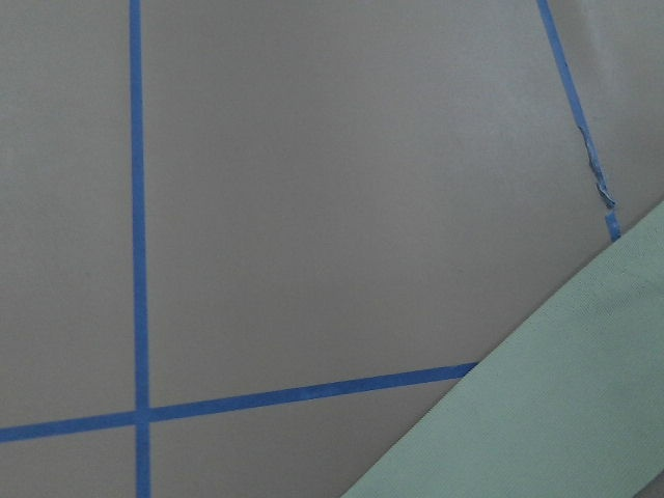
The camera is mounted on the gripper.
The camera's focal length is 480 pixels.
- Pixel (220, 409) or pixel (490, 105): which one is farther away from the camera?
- Pixel (490, 105)
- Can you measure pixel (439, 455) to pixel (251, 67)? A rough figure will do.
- About 0.36 metres
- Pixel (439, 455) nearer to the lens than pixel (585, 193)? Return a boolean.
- True
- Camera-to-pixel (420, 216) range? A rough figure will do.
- About 0.41 metres
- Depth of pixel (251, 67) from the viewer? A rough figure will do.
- About 0.44 metres
